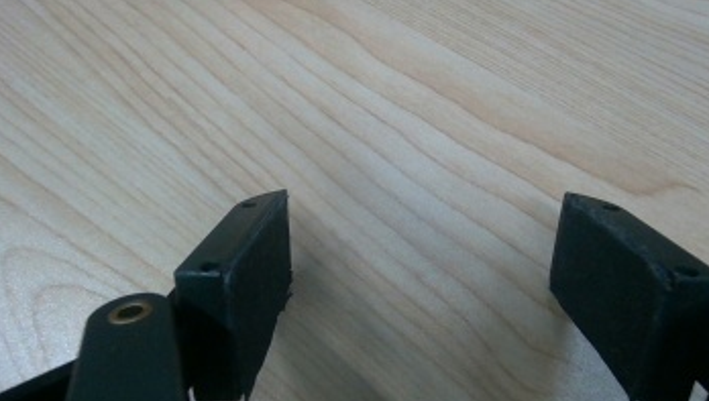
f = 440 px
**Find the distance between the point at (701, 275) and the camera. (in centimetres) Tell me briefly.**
In this image, the depth of the point at (701, 275) is roughly 5.8 cm.

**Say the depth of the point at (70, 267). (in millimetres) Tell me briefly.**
Seen from the camera, the point at (70, 267) lies at a depth of 112 mm.

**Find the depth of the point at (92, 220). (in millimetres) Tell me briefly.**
In this image, the depth of the point at (92, 220) is roughly 119 mm.

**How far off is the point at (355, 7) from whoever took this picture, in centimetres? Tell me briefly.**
Relative to the camera, the point at (355, 7) sits at a depth of 16.0 cm.

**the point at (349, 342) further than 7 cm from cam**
yes

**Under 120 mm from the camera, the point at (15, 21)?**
no

